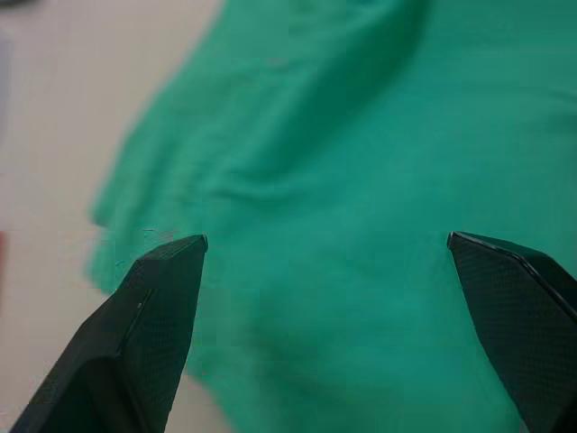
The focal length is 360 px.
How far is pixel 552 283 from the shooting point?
0.065 meters

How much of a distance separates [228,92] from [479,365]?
0.143m

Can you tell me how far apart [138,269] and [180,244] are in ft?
0.060

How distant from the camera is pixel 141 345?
6.3cm

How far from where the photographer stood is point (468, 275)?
93 millimetres

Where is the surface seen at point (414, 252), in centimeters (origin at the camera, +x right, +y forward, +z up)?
(3.7, 10.4, -1.1)

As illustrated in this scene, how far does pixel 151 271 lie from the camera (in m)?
0.072

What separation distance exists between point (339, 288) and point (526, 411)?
0.176 ft

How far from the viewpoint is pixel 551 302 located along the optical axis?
0.064 metres

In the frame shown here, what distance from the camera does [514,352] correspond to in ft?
0.243

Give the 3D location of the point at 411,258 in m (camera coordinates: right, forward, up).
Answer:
(0.036, 0.104, -0.012)

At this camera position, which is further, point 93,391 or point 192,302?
point 192,302

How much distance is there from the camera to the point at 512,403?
0.272 ft

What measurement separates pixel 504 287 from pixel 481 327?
16 mm

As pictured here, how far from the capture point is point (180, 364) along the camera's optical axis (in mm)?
83

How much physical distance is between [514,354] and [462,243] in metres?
0.031

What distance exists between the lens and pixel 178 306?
0.082m

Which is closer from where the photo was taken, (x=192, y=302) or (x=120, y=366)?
(x=120, y=366)

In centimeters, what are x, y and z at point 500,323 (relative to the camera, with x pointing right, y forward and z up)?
(4.7, 7.8, -2.4)

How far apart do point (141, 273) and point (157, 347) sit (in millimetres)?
15
